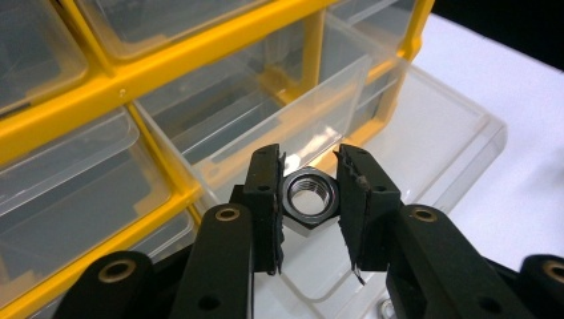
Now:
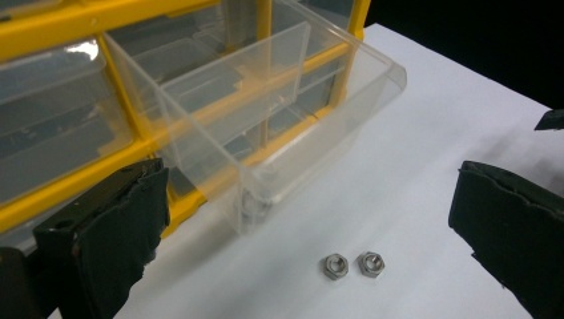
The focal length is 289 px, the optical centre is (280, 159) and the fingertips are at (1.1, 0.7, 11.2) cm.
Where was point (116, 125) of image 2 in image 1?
[151, 174]
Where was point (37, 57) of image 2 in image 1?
[64, 143]
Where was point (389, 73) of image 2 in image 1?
[483, 130]
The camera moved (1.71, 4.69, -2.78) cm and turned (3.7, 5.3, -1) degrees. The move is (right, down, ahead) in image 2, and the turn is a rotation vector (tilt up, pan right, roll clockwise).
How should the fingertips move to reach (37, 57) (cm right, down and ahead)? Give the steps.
Same point in image 1: (64, 143)
Lens distortion: small
With the camera's turn undone = (64, 143) rotated by (-3.7, -5.3, 1) degrees = (20, 157)
Shift in y = 157 − 57 = 100 px
Pixels from centre = 157 − 159 = -2 px
Depth = (focal length × move down − pixels from centre × move ahead) ÷ shift = (289 × 4.69 − (-2) × (-2.78)) ÷ 100 = (1355.41 − 5.56) ÷ 100 = 1349.85 ÷ 100 = 13.5 cm
Right of the camera ≈ -11.5 cm
Down from the camera ≈ -4.8 cm
From the fingertips = (right, down, depth) − fingertips = (-11.5, -4.8, 13.5) − (1.1, 0.7, 11.2) = (-12.6, -5.5, 2.3) cm
Between the fingers? no
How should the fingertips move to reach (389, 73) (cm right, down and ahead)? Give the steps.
Same point in image 1: (483, 130)
Lens distortion: small
With the camera's turn undone = (483, 130) rotated by (-3.7, -5.3, 1) degrees = (445, 153)
Shift in y = 153 − 73 = 80 px
Pixels from centre = 153 − 159 = -6 px
Depth = (focal length × move down − pixels from centre × move ahead) ÷ shift = (289 × 4.69 − (-6) × (-2.78)) ÷ 80 = (1355.41 − 16.68) ÷ 80 = 1338.73 ÷ 80 = 16.7 cm
Right of the camera = (x − centre x) × depth ÷ focal length = (389 − 280) × 16.7 ÷ 289 = 6.3 cm
Down from the camera = (y − centre y) × depth ÷ focal length = (73 − 159) × 16.7 ÷ 289 = -5.0 cm
From the fingertips = (right, down, depth) − fingertips = (6.3, -5.0, 16.7) − (1.1, 0.7, 11.2) = (5.2, -5.7, 5.5) cm
Between the fingers? no
